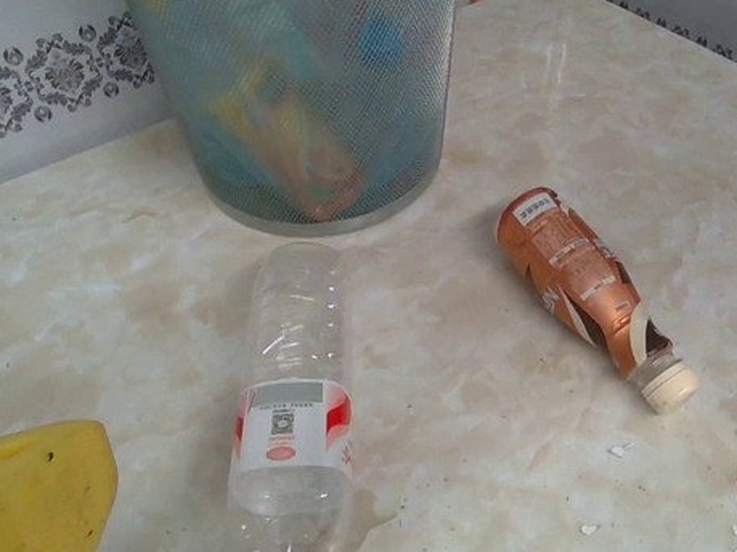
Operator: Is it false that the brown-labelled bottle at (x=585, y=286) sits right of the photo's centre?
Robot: No.
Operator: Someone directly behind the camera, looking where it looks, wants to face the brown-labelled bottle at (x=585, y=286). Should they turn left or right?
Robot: Right.
